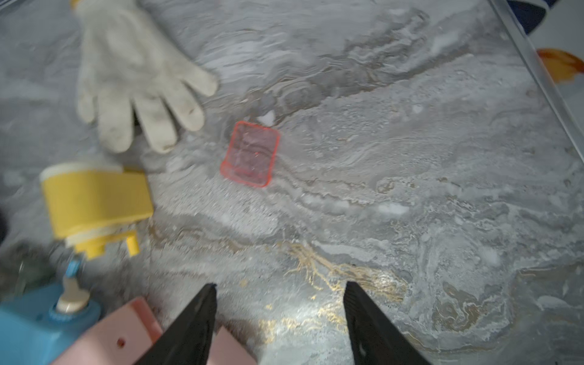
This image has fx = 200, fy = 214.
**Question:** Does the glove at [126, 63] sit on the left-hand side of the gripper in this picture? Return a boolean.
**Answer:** True

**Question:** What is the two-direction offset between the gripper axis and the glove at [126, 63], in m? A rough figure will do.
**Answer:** Left by 0.19 m; up by 0.09 m.

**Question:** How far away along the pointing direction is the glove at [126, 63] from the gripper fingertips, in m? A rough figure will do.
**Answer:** Approx. 0.22 m.

